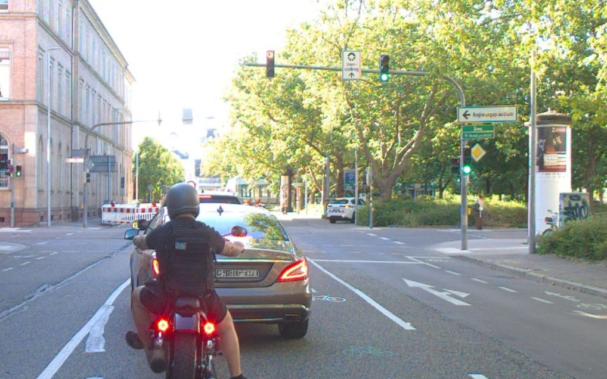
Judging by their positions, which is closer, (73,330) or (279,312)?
(279,312)

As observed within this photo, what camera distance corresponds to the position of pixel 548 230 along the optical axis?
26.9 meters

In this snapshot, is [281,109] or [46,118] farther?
[281,109]

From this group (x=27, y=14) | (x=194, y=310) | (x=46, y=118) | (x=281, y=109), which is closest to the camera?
(x=194, y=310)

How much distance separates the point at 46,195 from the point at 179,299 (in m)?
45.2

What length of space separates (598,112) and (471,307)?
371 inches

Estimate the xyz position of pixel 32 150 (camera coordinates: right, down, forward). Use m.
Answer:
(-13.53, -1.88, 47.26)

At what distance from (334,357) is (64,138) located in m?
49.5

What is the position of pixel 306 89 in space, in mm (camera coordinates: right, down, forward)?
(189, -5965, 60747)

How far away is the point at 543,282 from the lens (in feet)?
65.4

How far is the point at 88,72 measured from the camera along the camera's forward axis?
64.8 m

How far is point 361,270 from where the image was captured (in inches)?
837

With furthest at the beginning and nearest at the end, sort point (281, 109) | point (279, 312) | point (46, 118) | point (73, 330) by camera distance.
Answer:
1. point (281, 109)
2. point (46, 118)
3. point (73, 330)
4. point (279, 312)

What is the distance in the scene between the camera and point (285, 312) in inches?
380

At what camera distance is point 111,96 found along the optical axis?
78946 mm

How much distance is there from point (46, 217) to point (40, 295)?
3596cm

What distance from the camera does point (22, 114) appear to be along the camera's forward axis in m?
47.3

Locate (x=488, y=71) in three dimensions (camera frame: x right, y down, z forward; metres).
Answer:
(9.66, -5.95, 51.56)

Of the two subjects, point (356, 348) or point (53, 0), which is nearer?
point (356, 348)

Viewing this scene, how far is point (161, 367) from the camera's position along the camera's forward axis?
6.65 meters

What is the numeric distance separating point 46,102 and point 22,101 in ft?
11.3

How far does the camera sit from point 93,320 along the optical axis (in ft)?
39.8

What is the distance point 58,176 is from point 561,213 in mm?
33874
